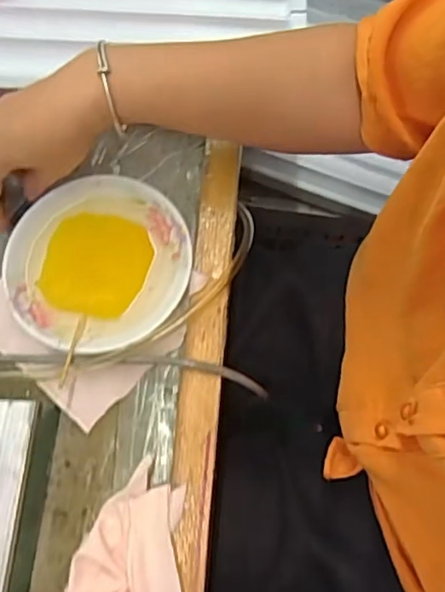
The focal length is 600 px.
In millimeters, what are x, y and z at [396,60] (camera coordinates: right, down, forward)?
(105, -142, 336)

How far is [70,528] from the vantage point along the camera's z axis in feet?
1.441

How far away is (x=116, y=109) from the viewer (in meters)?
0.388

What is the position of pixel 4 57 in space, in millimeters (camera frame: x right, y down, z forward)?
(-173, -190, 468)

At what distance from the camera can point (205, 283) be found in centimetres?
44.9

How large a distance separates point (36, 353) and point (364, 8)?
0.721 m

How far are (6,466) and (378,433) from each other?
242 millimetres

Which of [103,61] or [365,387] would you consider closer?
[103,61]

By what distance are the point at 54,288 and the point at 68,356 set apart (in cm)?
5.2

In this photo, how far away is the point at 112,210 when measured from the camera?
47.1cm

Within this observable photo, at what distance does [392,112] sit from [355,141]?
0.061m

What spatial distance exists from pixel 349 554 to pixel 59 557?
215 mm

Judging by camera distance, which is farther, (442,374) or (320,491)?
(320,491)

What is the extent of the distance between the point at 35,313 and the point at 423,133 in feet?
0.988

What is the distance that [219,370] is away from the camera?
17.16 inches

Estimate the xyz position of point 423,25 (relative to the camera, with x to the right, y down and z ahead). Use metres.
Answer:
(0.114, -0.154, 0.315)

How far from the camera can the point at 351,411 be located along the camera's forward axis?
18.61 inches

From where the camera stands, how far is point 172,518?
16.29 inches

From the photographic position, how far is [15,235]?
0.459 meters

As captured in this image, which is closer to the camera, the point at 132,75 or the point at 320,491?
the point at 132,75

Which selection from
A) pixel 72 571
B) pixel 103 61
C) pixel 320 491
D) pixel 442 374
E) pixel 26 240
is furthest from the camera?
pixel 320 491

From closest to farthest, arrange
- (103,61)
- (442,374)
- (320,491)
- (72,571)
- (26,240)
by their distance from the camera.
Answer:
(442,374)
(103,61)
(72,571)
(26,240)
(320,491)

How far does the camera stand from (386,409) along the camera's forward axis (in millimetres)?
433
